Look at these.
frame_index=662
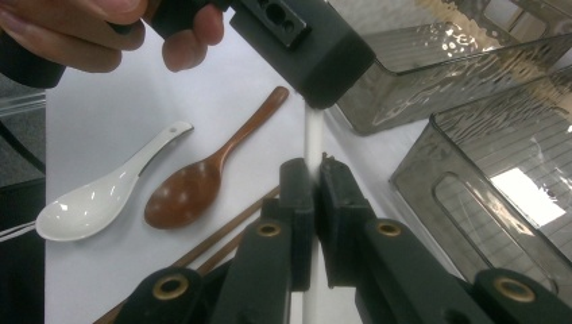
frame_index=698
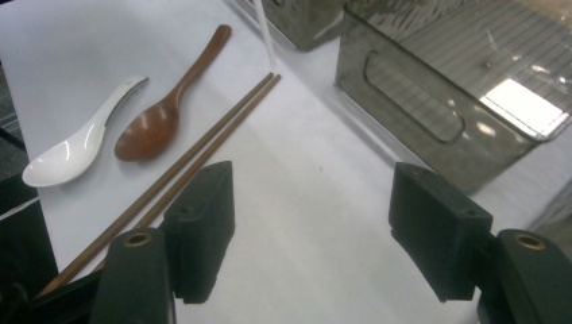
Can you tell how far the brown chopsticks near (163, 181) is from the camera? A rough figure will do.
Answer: approx. 23 cm
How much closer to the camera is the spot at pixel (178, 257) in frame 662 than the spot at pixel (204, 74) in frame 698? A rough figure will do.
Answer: 8 cm
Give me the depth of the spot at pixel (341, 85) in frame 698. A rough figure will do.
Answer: approx. 26 cm
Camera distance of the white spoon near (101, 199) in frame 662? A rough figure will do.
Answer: approx. 21 cm
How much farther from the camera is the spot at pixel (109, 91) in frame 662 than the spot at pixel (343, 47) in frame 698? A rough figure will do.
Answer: 5 cm
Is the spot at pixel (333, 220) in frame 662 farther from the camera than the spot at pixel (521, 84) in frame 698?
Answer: no
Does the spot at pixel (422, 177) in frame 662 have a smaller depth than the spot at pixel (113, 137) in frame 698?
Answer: yes
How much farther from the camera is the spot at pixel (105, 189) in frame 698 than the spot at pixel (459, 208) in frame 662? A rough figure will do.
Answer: 4 cm
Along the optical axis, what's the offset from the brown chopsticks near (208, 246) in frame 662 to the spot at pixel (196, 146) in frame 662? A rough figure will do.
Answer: approx. 5 cm
